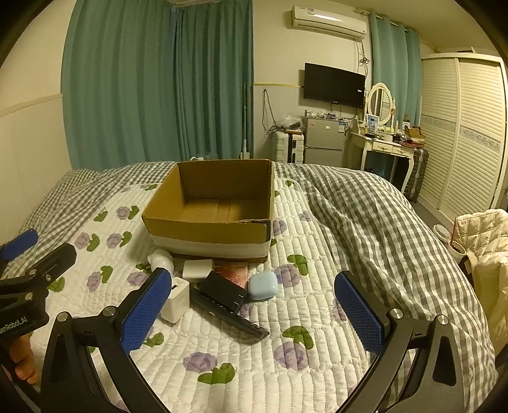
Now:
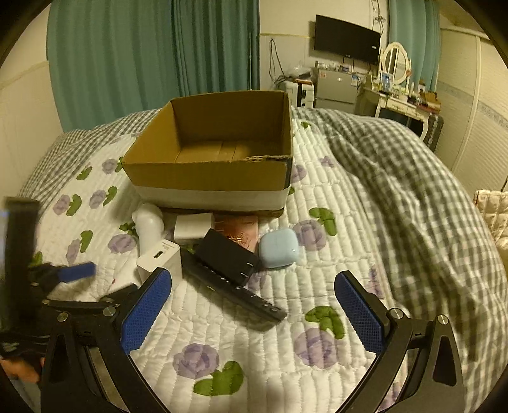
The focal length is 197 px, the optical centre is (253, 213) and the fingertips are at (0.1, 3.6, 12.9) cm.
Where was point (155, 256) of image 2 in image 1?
[171, 289]
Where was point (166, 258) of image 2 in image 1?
[178, 291]
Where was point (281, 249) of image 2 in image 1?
[264, 286]
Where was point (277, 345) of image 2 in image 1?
[261, 354]
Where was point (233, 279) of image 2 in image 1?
[228, 306]
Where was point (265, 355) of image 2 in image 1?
[252, 359]
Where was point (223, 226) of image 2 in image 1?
[220, 269]
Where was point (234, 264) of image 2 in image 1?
[228, 296]
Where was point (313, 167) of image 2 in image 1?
[292, 221]
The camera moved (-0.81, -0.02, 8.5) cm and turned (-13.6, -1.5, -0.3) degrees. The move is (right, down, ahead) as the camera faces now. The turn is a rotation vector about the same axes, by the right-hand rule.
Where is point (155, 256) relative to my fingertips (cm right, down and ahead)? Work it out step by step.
Same point in image 1: (171, 289)
Lens distortion: large, but it has little effect on this depth
Without the rotation = (171, 289) rotated by (13.6, 1.5, 0.3) degrees = (181, 238)
Parallax in x = 181 - 155 = 26 px
Pixels from centre = 181 - 253 = -72 px
Depth = (focal length * move right - pixels from centre * move ahead) / parallax = (197 * (-0.81) - (-72) * 8.5) / 26 = (-159.57 - (-612)) / 26 = 452.43 / 26 = 17.4 cm
Right of the camera ≈ -9.8 cm
Down from the camera ≈ 4.3 cm
From the fingertips = (right, down, depth) - fingertips = (-9.8, 4.3, 17.4) - (0.1, 3.6, 12.9) = (-9.9, 0.7, 4.5) cm
Would the fingertips close on that exact spot? no
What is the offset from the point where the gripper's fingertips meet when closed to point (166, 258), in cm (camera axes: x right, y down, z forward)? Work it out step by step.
Same point in image 1: (178, 291)
Lens distortion: too large to triangulate
Depth by eye ≈ 17.9 cm
Right of the camera ≈ -8.8 cm
Down from the camera ≈ 4.5 cm
From the fingertips = (right, down, depth) - fingertips = (-8.8, 4.5, 17.9) - (0.1, 3.6, 12.9) = (-8.9, 0.9, 5.0) cm
Would the fingertips close on that exact spot? no
